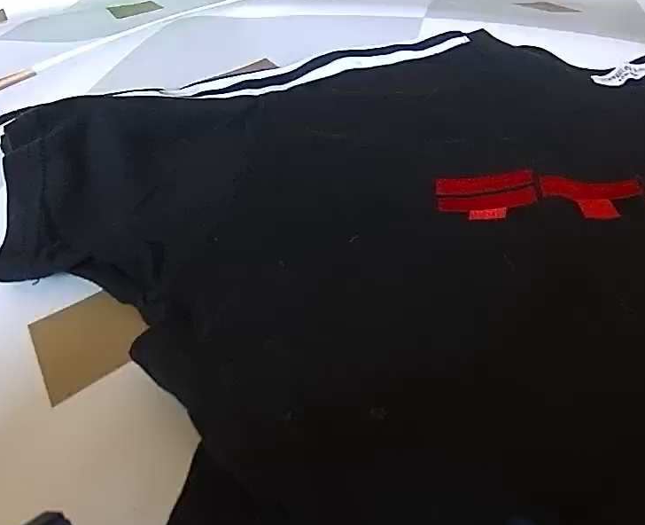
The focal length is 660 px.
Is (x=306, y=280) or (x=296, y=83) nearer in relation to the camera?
(x=306, y=280)

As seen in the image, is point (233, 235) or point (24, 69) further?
point (24, 69)

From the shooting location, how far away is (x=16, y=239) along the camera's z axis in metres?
0.256

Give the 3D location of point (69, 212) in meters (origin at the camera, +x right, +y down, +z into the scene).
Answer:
(-0.106, -0.023, 0.265)

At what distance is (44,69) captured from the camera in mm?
406

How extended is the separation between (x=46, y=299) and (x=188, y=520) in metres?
0.114

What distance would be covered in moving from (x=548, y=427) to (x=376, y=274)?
82 mm

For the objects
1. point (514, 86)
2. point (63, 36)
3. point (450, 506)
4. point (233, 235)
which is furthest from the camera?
point (63, 36)

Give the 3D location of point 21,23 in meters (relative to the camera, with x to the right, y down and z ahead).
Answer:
(-0.265, -0.225, 0.526)

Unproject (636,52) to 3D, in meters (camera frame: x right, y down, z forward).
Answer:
(0.197, -0.138, 0.370)

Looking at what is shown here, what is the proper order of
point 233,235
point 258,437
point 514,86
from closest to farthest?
point 258,437 → point 233,235 → point 514,86

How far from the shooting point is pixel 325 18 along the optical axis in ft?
1.387

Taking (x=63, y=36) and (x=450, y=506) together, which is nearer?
(x=450, y=506)

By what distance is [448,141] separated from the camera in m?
0.290

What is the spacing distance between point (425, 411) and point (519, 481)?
0.035 m

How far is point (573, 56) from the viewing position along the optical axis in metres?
0.366

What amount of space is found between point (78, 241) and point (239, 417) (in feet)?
0.365

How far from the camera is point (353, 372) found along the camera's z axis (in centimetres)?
20.1

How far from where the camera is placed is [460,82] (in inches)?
12.89

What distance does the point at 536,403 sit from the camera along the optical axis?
0.613 feet

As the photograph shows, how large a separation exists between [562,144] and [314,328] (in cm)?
15.2

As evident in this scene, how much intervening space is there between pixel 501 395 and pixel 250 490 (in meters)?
0.079

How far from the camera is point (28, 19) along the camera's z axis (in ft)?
1.848
